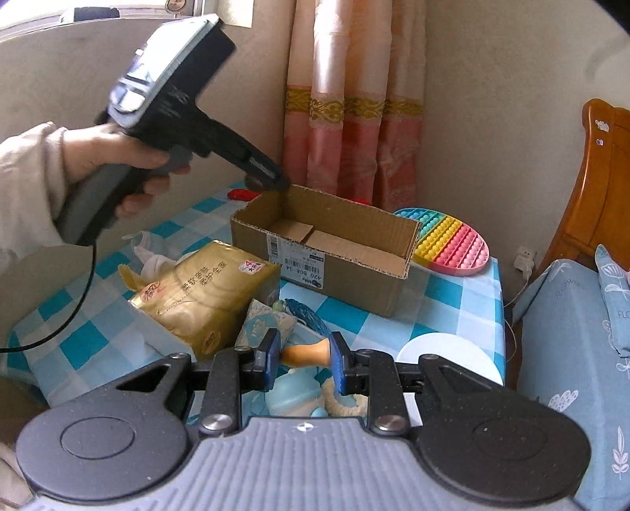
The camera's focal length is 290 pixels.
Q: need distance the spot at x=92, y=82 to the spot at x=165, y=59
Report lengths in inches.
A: About 10.1 inches
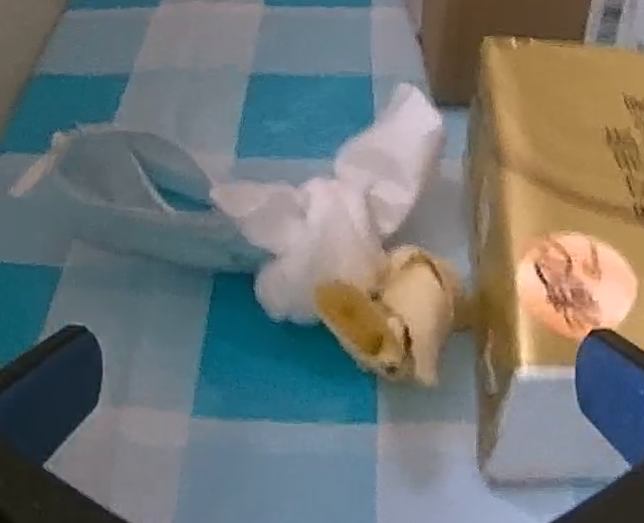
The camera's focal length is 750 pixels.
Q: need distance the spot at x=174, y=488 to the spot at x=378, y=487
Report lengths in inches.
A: About 2.2 inches
